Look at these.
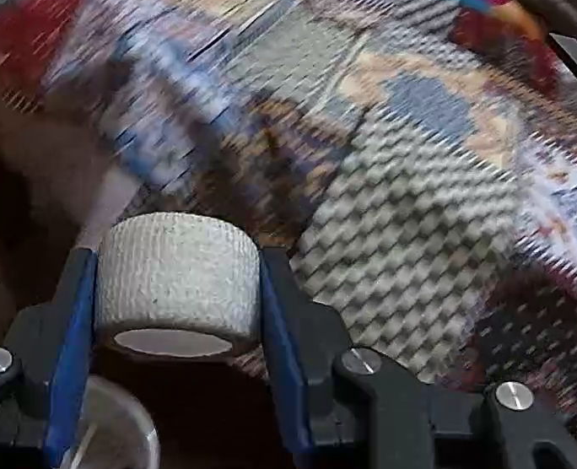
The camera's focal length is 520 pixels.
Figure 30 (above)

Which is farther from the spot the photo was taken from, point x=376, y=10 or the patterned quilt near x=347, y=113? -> point x=376, y=10
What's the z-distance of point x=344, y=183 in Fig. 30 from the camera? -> 47.7 cm
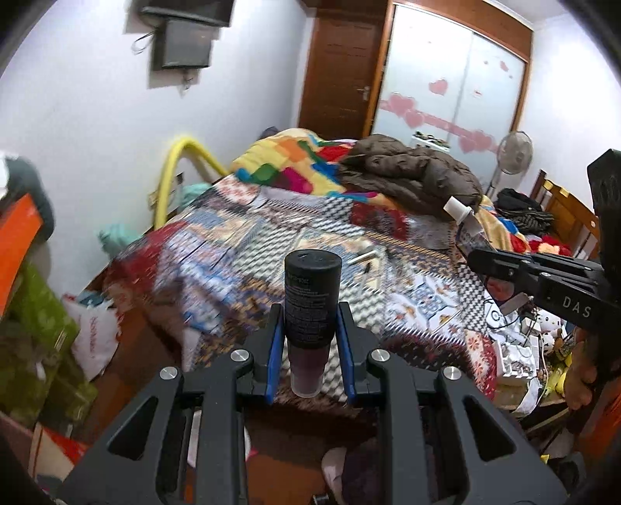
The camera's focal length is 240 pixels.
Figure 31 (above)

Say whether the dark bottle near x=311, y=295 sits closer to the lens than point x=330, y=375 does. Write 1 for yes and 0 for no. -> 1
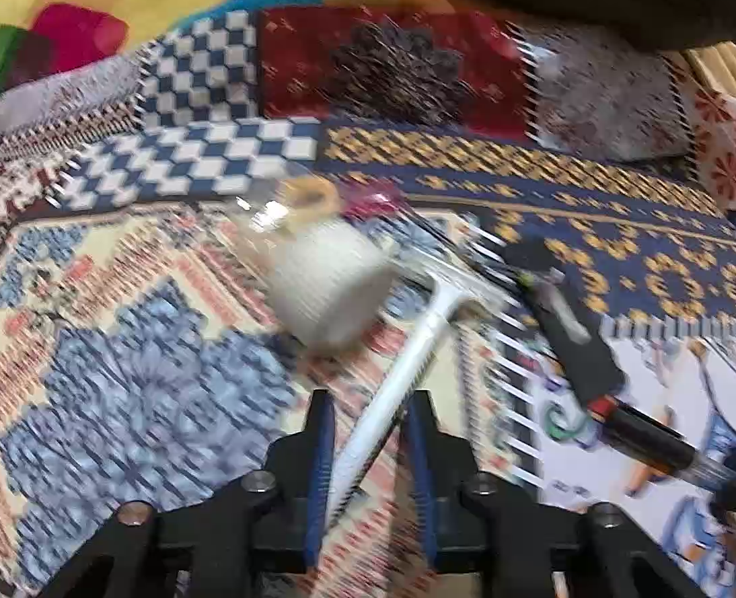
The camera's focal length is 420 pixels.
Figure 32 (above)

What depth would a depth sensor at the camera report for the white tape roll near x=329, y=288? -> 11.0 cm
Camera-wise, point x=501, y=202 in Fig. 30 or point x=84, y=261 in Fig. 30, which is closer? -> point x=84, y=261 in Fig. 30
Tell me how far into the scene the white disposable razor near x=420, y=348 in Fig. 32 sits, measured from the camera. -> 13.2 cm
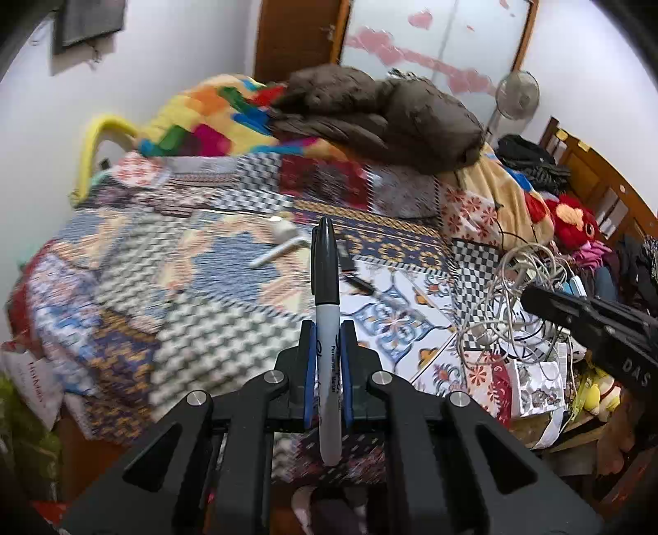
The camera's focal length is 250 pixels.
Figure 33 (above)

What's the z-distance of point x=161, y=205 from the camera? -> 39.9 cm
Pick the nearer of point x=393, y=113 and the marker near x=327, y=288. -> the marker near x=327, y=288
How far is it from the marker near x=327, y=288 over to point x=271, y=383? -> 5.8 cm
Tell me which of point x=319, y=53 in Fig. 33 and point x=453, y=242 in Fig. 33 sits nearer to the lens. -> point x=453, y=242 in Fig. 33
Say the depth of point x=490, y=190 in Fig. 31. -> 174.3 cm
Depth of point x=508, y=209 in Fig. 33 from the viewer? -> 55.3 cm
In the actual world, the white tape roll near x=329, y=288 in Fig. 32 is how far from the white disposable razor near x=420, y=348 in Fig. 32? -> 3.9 cm
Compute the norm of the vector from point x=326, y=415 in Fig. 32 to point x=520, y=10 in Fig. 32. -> 31.2 cm
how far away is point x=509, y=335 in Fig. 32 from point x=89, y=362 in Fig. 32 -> 15.7 cm
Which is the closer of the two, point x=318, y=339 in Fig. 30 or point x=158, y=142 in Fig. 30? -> point x=318, y=339 in Fig. 30
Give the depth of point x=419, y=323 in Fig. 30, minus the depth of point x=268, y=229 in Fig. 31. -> -15.1 cm
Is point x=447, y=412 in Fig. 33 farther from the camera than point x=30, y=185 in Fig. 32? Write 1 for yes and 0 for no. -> 0
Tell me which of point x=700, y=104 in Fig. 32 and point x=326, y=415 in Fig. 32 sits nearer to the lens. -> point x=326, y=415 in Fig. 32
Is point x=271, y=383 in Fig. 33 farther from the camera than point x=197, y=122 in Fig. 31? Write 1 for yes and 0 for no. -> 0
